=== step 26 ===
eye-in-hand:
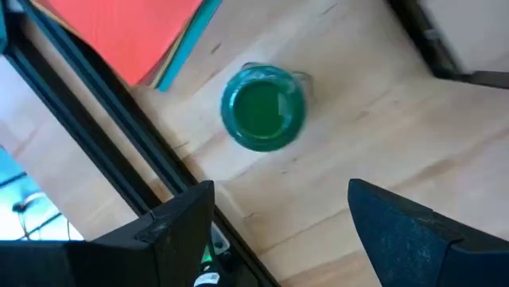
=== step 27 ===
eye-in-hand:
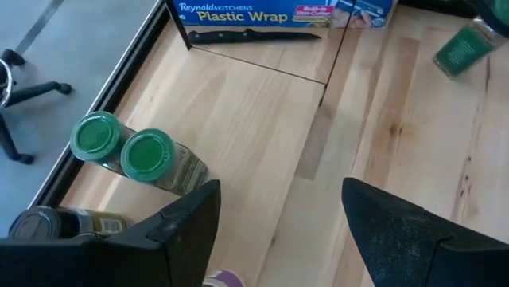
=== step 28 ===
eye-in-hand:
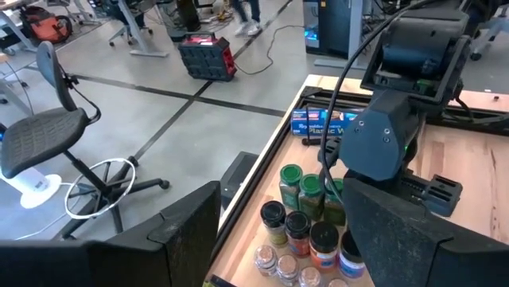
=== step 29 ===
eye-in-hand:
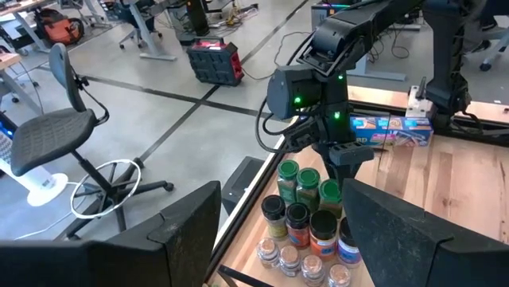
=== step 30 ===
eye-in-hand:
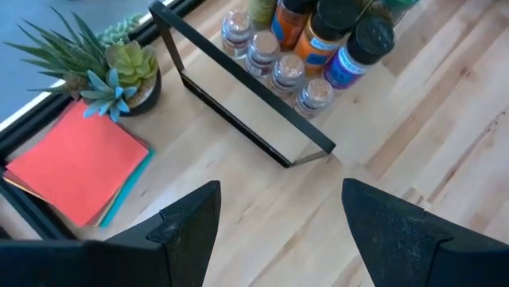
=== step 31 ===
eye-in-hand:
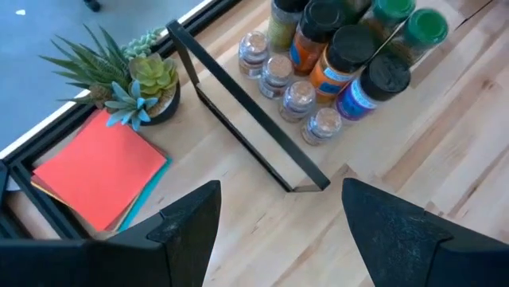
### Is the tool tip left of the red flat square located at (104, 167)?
No.

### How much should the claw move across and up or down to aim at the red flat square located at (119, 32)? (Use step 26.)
Left: 131 millimeters; up: 72 millimeters.

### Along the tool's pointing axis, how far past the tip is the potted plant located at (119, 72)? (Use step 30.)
222 millimeters.

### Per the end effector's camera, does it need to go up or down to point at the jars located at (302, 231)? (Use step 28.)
Down.

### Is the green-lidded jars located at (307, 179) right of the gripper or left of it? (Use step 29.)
Right.

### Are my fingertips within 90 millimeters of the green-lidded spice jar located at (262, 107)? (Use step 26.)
Yes.

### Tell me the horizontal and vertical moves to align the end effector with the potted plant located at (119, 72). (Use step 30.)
Left: 175 millimeters; up: 33 millimeters.

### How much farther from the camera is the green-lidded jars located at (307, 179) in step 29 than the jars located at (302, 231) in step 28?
77 millimeters.

